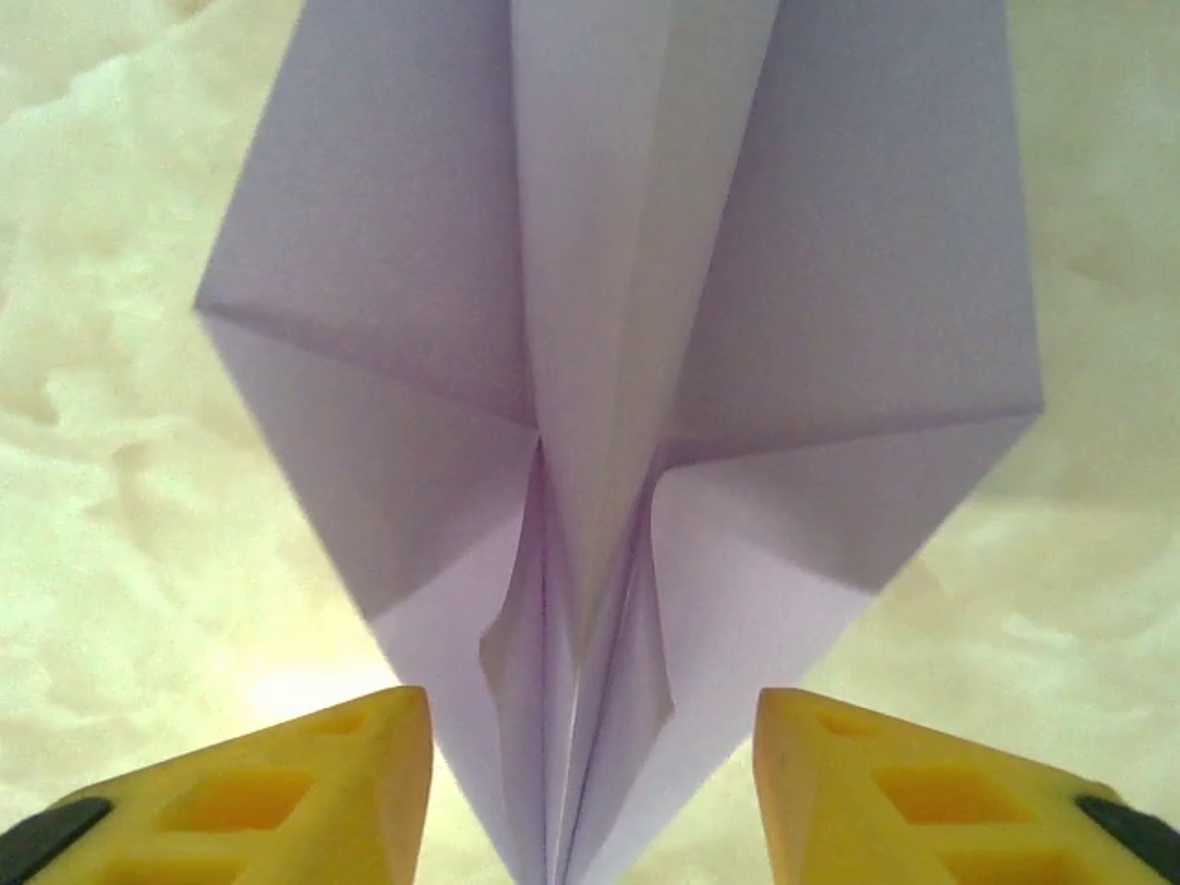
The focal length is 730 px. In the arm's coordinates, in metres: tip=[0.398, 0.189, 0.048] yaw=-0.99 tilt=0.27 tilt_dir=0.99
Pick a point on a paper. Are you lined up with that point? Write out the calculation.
Paper: pixel (616, 312)
Where the gripper would land: (603, 674)
Gap right in the picture ≈ 0.002 m
Gap up in the picture ≈ 0.052 m
Picture right, in the arm's axes = (cos(yaw), sin(yaw)) = (cos(-0.99), sin(-0.99)) = (0.549, -0.836)
Picture up, in the arm's axes = (-sin(yaw), cos(yaw)) = (0.836, 0.549)
Move = gap right · picture right + gap up · picture up = 0.002 · (0.549, -0.836) + 0.052 · (0.836, 0.549) = (0.045, 0.027) m
Goal = tip + move = (0.398, 0.189) + (0.045, 0.027) = (0.443, 0.216) m
Length of the move = √(0.045² + 0.027²) = 0.052 m
Lined up (within 0.02 m)? 0.052 ≥ 0.02, so no
